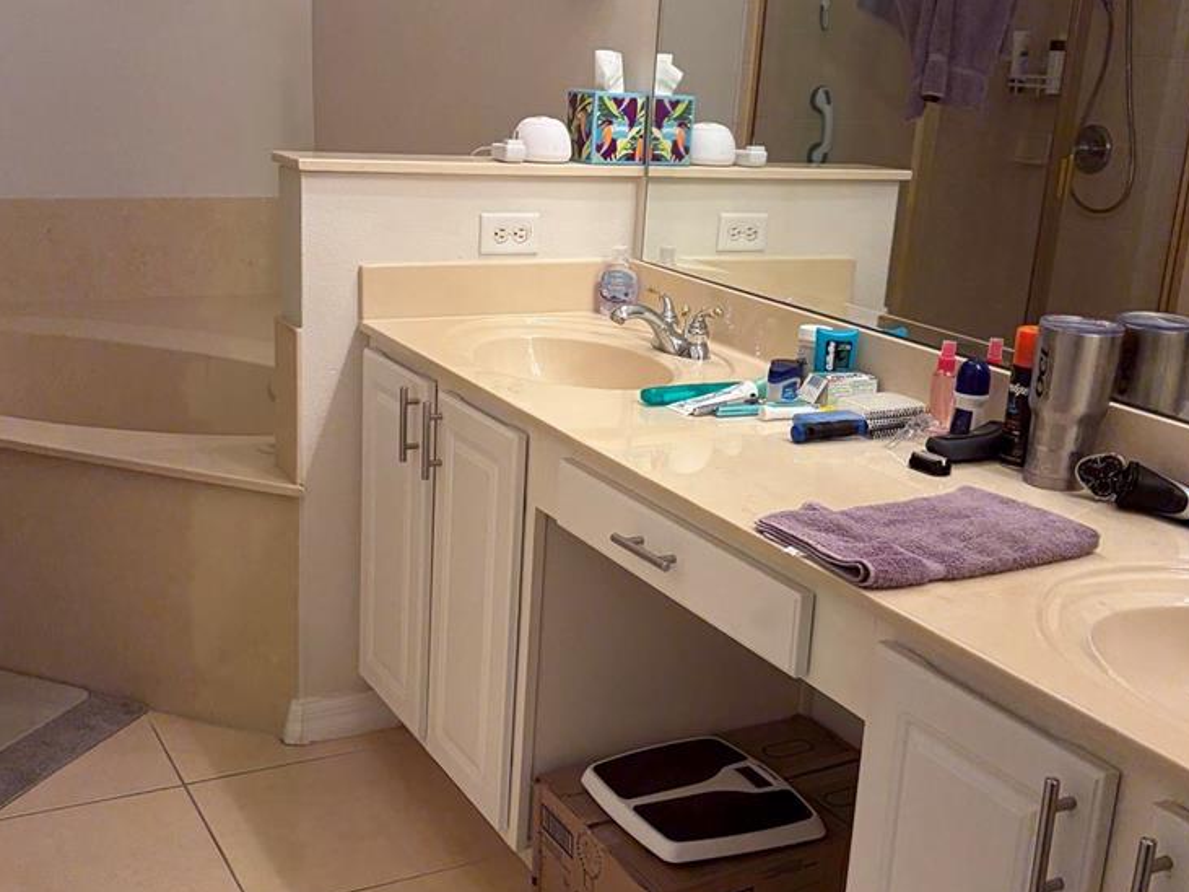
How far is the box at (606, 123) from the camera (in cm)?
282.9
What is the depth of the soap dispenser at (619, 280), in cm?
274.9
